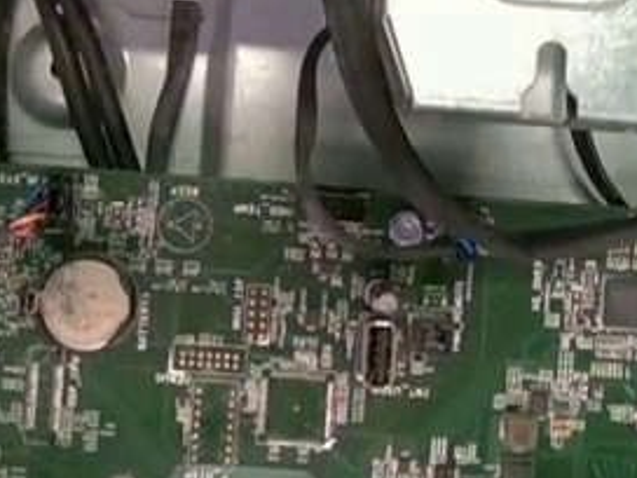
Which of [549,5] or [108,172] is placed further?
[108,172]

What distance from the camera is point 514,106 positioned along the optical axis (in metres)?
0.133

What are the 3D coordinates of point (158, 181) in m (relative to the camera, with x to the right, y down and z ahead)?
(-0.037, -0.013, 0.212)

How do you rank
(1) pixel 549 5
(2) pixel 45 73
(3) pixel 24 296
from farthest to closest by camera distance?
(2) pixel 45 73 → (3) pixel 24 296 → (1) pixel 549 5

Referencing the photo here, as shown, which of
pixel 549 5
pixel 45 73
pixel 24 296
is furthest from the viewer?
pixel 45 73

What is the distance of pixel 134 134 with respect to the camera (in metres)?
0.227

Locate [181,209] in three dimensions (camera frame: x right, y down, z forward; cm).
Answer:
(-3.1, -0.7, 21.2)

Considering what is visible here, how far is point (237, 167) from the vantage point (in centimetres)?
22.7

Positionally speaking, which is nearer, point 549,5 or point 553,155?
point 549,5

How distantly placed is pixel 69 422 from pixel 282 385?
0.161 ft

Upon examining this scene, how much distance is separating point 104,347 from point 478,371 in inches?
3.35

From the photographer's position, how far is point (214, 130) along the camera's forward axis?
22.6 centimetres

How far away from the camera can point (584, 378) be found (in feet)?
0.715

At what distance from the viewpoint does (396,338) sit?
0.214 m

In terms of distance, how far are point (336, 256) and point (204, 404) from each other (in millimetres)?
45

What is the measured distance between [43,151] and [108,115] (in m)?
0.020

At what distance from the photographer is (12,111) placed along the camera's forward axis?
0.226 m

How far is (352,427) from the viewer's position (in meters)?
0.216

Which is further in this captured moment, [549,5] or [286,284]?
[286,284]

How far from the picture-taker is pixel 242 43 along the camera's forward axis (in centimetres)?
22.6

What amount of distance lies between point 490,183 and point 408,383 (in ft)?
0.173

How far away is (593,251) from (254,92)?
0.290 feet

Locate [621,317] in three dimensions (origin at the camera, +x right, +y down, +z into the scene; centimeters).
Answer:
(7.0, 1.8, 21.8)
